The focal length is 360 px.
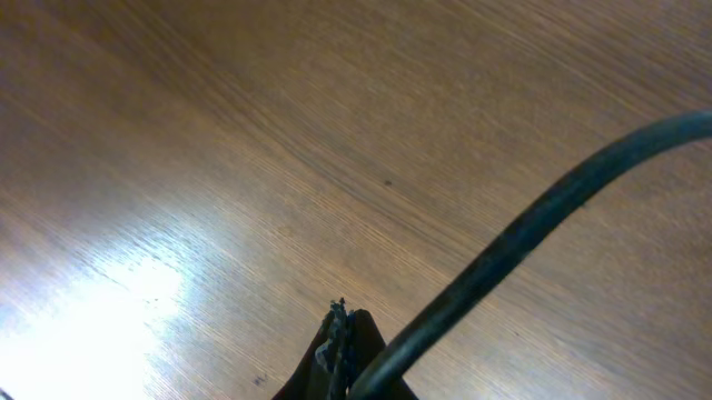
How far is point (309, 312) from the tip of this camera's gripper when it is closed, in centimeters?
23.5

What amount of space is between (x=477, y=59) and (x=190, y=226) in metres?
0.287

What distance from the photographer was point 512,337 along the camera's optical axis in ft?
0.934

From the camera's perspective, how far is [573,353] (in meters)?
0.276

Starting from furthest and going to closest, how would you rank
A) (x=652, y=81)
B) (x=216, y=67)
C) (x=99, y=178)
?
1. (x=99, y=178)
2. (x=216, y=67)
3. (x=652, y=81)

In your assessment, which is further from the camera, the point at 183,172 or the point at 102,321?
the point at 102,321

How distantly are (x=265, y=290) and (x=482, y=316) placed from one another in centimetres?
18.7

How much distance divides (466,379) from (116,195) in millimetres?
363

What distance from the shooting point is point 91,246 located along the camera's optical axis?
35.9 cm

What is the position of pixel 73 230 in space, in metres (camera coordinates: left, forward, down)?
(0.287, 0.362, 0.030)

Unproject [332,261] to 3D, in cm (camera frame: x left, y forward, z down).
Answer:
(2.2, 31.1, 5.2)

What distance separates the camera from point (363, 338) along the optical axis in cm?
7.7

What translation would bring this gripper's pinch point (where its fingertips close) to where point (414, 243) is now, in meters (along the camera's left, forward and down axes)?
(-0.048, 0.200, 0.002)

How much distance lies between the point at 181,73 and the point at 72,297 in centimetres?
25.6

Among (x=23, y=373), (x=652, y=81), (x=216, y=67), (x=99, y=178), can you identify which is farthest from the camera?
(x=23, y=373)

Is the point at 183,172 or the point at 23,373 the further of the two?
the point at 23,373

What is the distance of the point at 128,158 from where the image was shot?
0.345m

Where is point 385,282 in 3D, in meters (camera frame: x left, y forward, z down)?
(-0.024, 0.302, 0.069)

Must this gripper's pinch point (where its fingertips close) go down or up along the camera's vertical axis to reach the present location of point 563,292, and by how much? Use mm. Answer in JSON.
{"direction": "down", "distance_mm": 37}

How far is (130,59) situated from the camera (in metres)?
0.338

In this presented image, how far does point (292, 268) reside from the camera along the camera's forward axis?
31.8cm

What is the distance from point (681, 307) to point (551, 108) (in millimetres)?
173

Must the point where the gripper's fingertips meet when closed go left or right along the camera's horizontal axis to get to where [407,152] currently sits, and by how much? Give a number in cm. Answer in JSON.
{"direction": "right", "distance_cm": 4.2}

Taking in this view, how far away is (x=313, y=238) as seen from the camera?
1.026ft

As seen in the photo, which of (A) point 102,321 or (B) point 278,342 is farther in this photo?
(A) point 102,321

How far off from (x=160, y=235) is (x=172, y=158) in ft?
0.244

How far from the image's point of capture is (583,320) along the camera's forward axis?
0.274m
